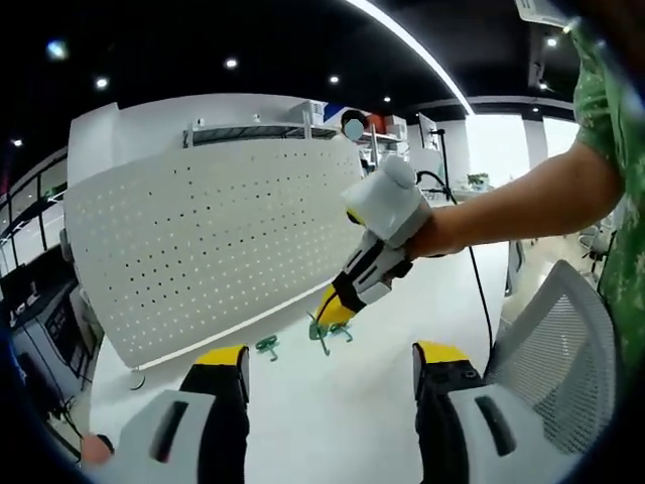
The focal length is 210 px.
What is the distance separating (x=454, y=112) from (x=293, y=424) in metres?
6.30

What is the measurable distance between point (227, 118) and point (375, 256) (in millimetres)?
3039

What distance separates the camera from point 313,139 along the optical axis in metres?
0.46

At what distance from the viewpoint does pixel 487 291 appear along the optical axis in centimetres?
39.3

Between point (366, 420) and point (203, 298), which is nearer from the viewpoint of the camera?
point (366, 420)

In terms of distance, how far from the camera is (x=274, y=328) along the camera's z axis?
15.87 inches

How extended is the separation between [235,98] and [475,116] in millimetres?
5415

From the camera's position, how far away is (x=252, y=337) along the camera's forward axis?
377 millimetres

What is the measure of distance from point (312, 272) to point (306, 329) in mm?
164

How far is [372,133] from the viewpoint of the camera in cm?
335.7

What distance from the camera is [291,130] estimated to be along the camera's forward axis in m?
2.69

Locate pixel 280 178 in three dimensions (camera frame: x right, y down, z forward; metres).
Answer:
(-0.099, -0.143, 0.425)

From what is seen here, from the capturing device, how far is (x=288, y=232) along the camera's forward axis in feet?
1.51

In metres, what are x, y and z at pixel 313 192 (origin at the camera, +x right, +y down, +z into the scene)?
(-0.033, -0.129, 0.489)

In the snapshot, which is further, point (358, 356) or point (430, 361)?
point (358, 356)

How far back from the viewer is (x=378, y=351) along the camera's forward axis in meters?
0.31

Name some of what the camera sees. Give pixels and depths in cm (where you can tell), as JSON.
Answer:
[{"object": "grey mesh chair", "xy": [550, 343]}, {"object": "white pegboard", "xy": [202, 242], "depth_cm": 33.6}, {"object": "black cable", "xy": [477, 275]}, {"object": "green hook", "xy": [319, 334]}, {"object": "white table", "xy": [333, 422], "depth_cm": 19.8}]

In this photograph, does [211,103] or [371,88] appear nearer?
[211,103]
